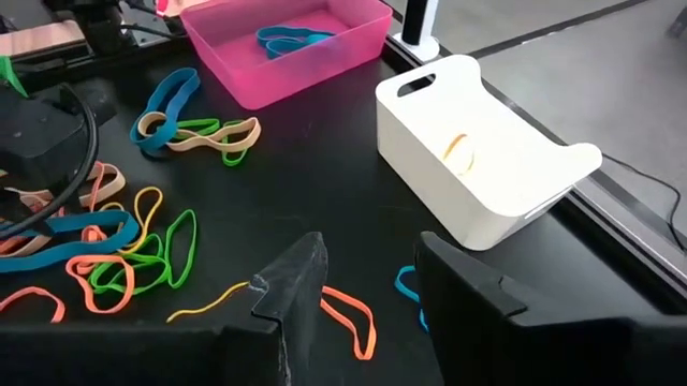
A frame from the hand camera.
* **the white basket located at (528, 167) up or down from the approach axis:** down
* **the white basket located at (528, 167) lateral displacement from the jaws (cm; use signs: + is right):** +19.0
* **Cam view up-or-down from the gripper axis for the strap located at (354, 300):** down
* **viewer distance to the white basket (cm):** 37.4
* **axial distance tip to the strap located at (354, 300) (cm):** 16.0
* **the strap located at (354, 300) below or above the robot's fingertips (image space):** below
